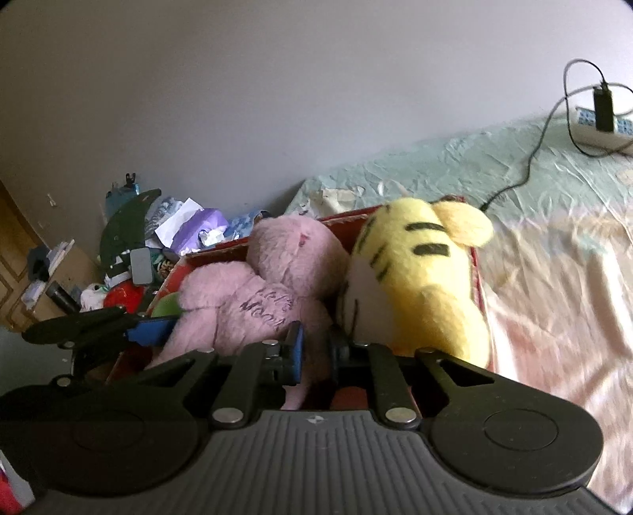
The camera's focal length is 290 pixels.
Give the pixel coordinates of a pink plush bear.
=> (253, 293)
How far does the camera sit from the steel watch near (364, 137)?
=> This photo doesn't show any steel watch.
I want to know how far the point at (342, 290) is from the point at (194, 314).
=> roughly 0.082m
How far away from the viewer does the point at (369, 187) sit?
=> roughly 0.505m
